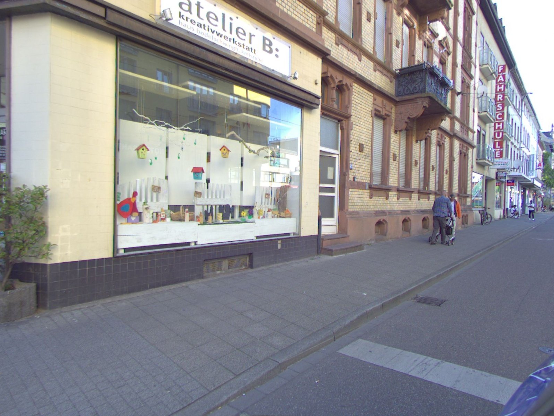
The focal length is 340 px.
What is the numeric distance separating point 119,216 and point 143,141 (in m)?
1.36

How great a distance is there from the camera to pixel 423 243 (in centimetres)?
1103

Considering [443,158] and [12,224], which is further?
[443,158]

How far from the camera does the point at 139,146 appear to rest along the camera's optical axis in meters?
4.96

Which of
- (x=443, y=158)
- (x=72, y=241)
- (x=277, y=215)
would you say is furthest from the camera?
(x=443, y=158)

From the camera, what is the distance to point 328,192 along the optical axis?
362 inches

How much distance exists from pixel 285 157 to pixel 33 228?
514cm

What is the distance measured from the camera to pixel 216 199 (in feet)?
20.4

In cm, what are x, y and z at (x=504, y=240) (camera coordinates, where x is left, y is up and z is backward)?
(-892, -123, -1385)

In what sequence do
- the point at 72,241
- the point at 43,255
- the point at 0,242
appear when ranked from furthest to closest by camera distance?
the point at 72,241 → the point at 43,255 → the point at 0,242

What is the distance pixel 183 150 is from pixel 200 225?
1.39 meters

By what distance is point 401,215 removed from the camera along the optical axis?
478 inches

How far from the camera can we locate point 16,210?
11.4 ft

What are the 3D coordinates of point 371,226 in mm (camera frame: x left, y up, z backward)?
(-2789, -515, -10304)

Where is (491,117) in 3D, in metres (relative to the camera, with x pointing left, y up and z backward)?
(-14.29, 5.80, -23.35)

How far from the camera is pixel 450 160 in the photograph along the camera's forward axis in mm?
17220

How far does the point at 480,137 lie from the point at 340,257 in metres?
20.3

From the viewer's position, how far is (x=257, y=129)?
28.4ft

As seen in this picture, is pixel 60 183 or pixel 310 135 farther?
pixel 310 135

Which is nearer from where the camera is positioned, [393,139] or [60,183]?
[60,183]

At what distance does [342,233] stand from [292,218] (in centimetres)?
231

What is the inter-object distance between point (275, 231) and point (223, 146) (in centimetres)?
192

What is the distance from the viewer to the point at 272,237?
6.67 meters
